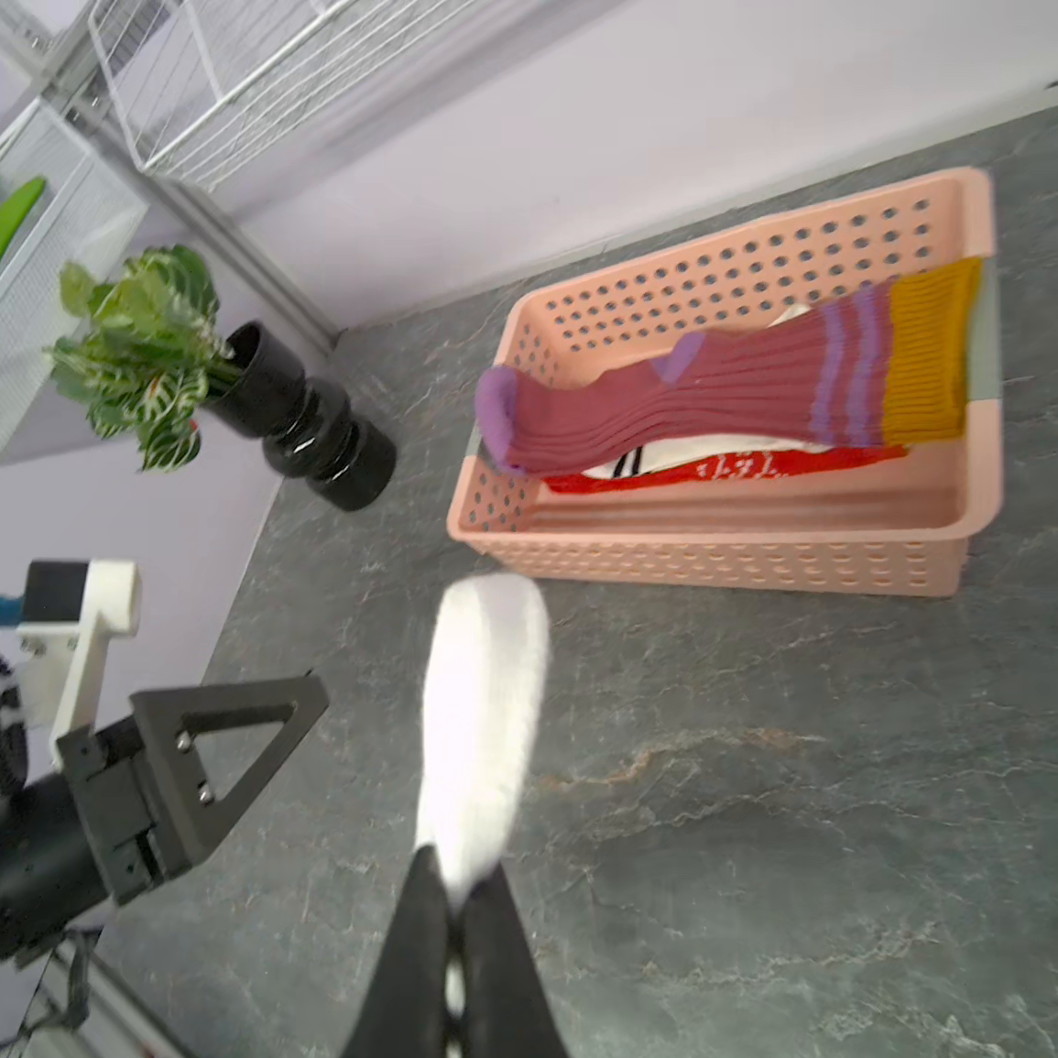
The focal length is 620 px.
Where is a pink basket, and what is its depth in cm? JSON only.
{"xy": [848, 539], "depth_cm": 28.1}
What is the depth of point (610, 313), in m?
0.483
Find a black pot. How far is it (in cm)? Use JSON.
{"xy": [323, 444], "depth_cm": 58.2}
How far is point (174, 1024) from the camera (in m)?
0.485
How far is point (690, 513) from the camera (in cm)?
42.4
